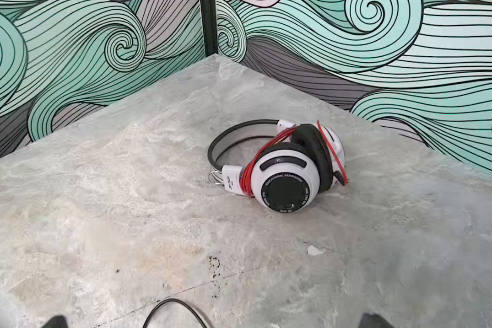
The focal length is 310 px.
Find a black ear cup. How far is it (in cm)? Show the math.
Location: (306, 135)
Endpoints: (297, 126), (331, 181)
Apparent size = sqrt((331 - 297)**2 + (181 - 126)**2) = 65 px
True size ~ 9.3 cm
Depth = focal length * true size / apparent size = 310 * 9.3 / 65 = 44.4 cm
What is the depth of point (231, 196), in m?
0.512
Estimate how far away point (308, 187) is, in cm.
42.5
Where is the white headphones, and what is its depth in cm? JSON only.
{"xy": [288, 174], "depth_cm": 42.0}
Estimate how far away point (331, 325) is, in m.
0.360
